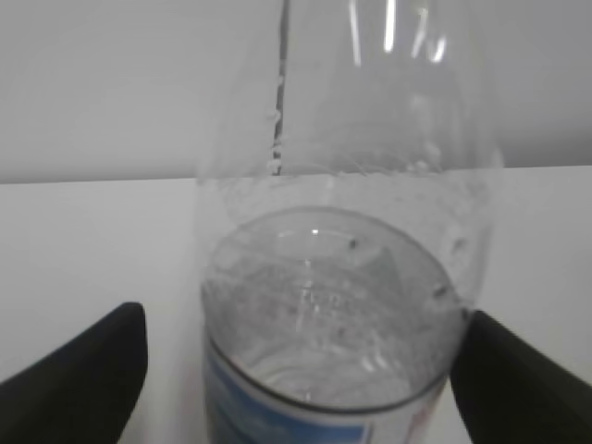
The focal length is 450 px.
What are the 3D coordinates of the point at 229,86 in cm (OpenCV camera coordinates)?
(-5.9, -10.7, 40.7)

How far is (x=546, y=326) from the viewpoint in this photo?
280 mm

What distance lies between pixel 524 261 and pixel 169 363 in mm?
256

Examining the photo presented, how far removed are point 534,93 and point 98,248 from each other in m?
0.443

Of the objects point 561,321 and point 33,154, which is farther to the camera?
point 33,154

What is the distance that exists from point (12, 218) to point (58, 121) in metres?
0.094

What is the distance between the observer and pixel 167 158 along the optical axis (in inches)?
16.89

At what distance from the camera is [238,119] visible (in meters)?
0.426

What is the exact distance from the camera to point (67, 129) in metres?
0.394

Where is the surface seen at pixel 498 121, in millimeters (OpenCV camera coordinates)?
(217, -91, 491)

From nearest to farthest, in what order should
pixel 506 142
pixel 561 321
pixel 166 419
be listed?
pixel 166 419 < pixel 561 321 < pixel 506 142

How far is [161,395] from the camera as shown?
0.730 ft

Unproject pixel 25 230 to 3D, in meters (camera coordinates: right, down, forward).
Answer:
(-0.195, 0.017, 0.331)

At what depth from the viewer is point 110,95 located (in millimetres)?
387

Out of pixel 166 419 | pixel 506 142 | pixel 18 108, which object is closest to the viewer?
pixel 166 419

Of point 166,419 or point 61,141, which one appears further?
point 61,141

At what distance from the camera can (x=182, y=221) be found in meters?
0.358

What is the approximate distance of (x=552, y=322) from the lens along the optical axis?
0.283 meters

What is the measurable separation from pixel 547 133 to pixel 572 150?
0.161 feet

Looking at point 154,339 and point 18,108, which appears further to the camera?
point 18,108

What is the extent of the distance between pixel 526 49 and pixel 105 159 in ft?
1.356

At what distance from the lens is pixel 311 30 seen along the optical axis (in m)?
0.394

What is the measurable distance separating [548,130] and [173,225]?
16.51 inches
